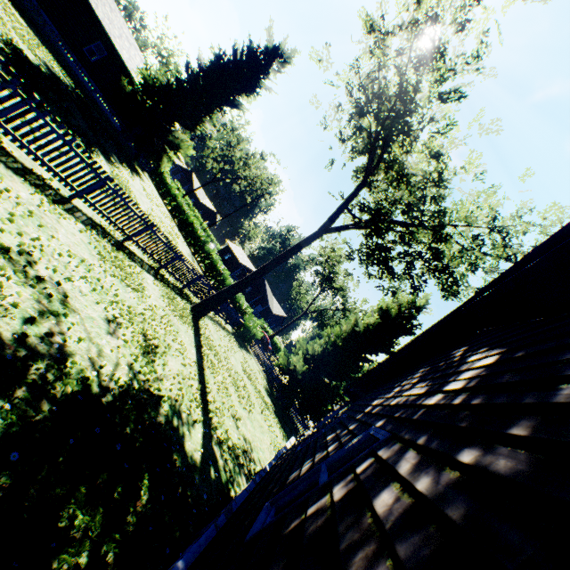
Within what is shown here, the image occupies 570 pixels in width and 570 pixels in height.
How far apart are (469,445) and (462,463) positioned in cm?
16

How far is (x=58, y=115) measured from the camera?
13.0 meters

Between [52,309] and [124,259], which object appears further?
[124,259]

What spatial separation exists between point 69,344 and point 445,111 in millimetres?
19234

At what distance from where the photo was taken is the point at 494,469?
113 centimetres

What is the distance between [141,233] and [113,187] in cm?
224

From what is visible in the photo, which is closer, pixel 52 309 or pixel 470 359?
pixel 470 359

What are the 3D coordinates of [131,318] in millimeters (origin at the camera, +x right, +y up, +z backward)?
(-4142, -900, -7684)

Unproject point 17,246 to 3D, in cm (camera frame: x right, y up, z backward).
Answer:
(-488, 71, -520)

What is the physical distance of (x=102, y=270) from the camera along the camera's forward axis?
7.92 meters

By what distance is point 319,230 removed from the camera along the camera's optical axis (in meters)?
16.1

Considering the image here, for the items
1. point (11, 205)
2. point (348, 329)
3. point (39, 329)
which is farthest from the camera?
point (348, 329)

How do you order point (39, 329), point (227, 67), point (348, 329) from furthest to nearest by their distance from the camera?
point (227, 67), point (348, 329), point (39, 329)

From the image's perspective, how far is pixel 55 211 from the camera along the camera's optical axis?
737cm

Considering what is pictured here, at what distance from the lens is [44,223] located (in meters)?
6.36

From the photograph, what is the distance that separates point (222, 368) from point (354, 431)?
10498mm

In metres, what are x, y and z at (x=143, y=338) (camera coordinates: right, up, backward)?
(-3.82, -1.46, -7.70)

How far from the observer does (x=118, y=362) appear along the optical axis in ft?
19.7

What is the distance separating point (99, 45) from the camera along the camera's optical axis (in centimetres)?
3002

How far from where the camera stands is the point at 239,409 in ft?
40.5

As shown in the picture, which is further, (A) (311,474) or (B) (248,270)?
(B) (248,270)

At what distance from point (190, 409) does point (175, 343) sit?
282cm

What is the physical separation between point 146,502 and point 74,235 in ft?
21.6
